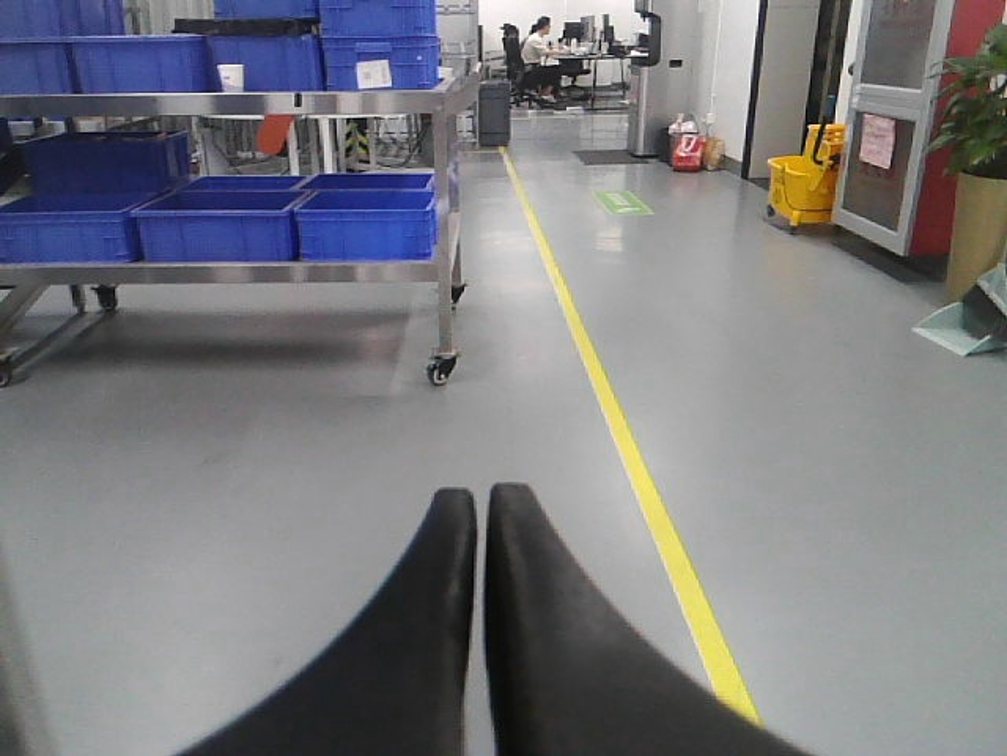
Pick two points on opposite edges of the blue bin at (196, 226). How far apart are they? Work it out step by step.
Physical size ≈ 45.1 cm
Edges: (139, 226), (293, 226)
Size in the image = 293 - 139 = 154 px
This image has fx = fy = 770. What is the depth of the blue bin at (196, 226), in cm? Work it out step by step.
Depth = focal length * physical size / size in the image = 770 * 45.1 / 154 = 225.5 cm
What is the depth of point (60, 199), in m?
2.510
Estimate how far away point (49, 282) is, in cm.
227.5
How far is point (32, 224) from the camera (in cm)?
225.9
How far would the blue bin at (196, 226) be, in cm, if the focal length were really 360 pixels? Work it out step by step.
Depth = focal length * physical size / size in the image = 360 * 45.1 / 154 = 105.4 cm
